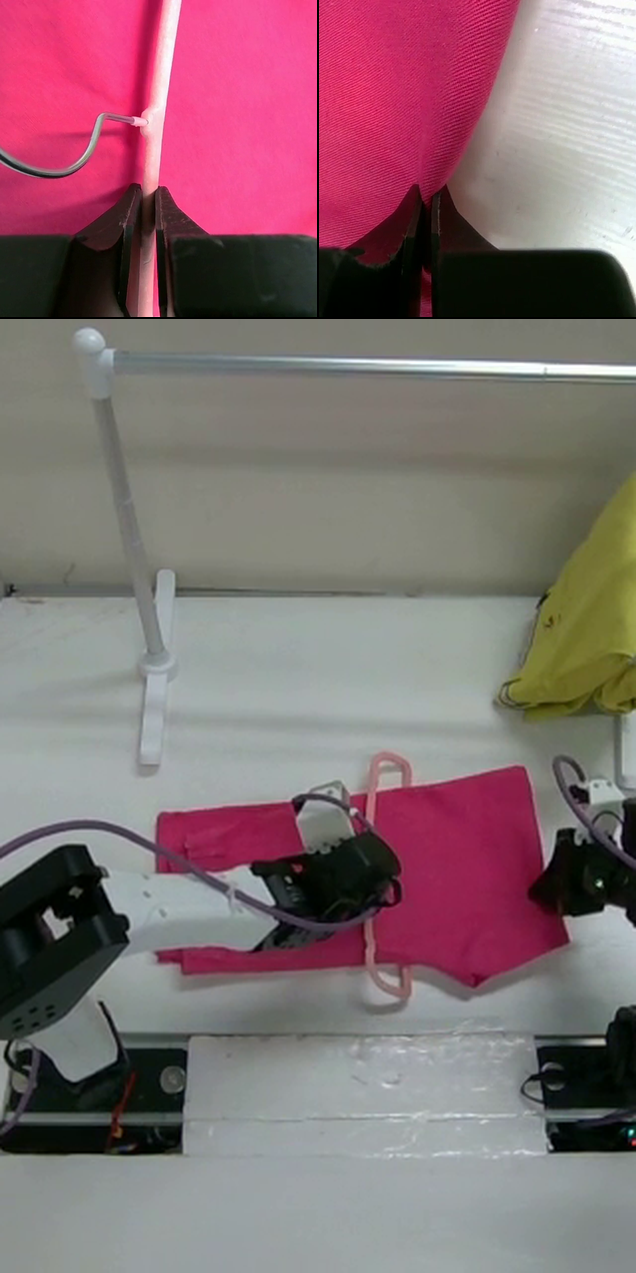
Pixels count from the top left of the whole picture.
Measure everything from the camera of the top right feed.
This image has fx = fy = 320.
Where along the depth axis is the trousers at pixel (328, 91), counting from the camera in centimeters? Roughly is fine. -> 16
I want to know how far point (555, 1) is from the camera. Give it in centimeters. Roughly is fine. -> 15
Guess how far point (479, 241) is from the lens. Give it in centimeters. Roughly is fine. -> 8
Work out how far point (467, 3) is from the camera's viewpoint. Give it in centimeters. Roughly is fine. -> 12
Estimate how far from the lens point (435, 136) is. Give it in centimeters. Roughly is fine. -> 13
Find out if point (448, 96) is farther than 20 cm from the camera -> No
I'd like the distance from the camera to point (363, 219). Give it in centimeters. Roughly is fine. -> 17
